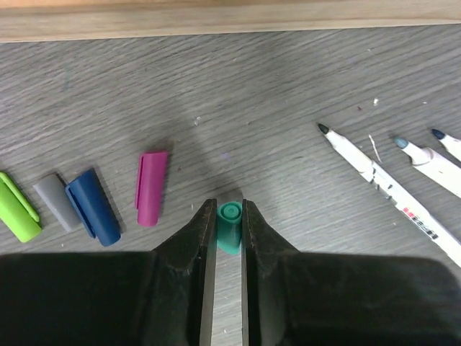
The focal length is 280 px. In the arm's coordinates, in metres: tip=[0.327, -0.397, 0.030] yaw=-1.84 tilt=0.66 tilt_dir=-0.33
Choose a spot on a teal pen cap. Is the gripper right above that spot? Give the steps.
Teal pen cap: at (229, 212)
Spot straight below the gripper: (226, 206)
Offset right in the image ≈ 0.000 m
Offset up in the image ≈ 0.002 m
Image right, in the arm's axes = (cos(yaw), sin(yaw)) = (cos(-1.84), sin(-1.84)) = (-0.266, -0.964)
Image up, in the arm's axes = (-sin(yaw), cos(yaw)) = (0.964, -0.266)
Move = offset right · image right + offset up · image up = 0.000 · (-0.266, -0.964) + 0.002 · (0.964, -0.266) = (0.002, -0.001) m
Goal = tip + move = (0.327, -0.397) + (0.002, -0.001) = (0.329, -0.398) m
Length of the move = √(0.002² + (-0.001)²) = 0.002 m
Lined up (within 0.02 m)? 0.002 < 0.02, so yes
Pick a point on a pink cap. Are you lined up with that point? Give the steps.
Pink cap: at (153, 162)
Spot straight below the gripper: (226, 206)
Offset right in the image ≈ -0.037 m
Offset up in the image ≈ 0.024 m
Image right, in the arm's axes = (cos(yaw), sin(yaw)) = (cos(-1.84), sin(-1.84)) = (-0.266, -0.964)
Image up, in the arm's axes = (-sin(yaw), cos(yaw)) = (0.964, -0.266)
Move = offset right · image right + offset up · image up = -0.037 · (-0.266, -0.964) + 0.024 · (0.964, -0.266) = (0.033, 0.029) m
Goal = tip + move = (0.327, -0.397) + (0.033, 0.029) = (0.360, -0.368) m
Length of the move = √(0.033² + 0.029²) = 0.044 m
Lined up (within 0.02 m)? 0.044 ≥ 0.02, so no
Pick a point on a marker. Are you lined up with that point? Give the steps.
Marker: at (372, 172)
Spot straight below the gripper: (226, 206)
Offset right in the image ≈ 0.076 m
Offset up in the image ≈ 0.019 m
Image right, in the arm's axes = (cos(yaw), sin(yaw)) = (cos(-1.84), sin(-1.84)) = (-0.266, -0.964)
Image up, in the arm's axes = (-sin(yaw), cos(yaw)) = (0.964, -0.266)
Move = offset right · image right + offset up · image up = 0.076 · (-0.266, -0.964) + 0.019 · (0.964, -0.266) = (-0.002, -0.078) m
Goal = tip + move = (0.327, -0.397) + (-0.002, -0.078) = (0.325, -0.475) m
Length of the move = √((-0.002)² + (-0.078)²) = 0.078 m
Lined up (within 0.02 m)? 0.078 ≥ 0.02, so no
